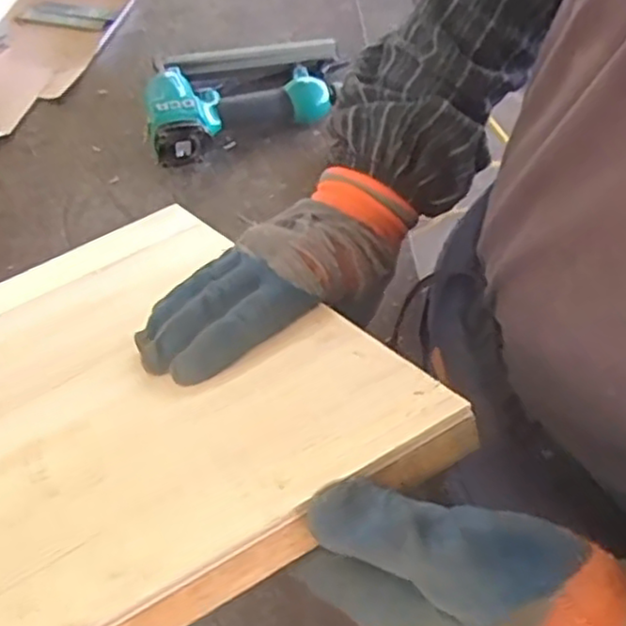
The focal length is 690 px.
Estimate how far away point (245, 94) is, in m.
0.715
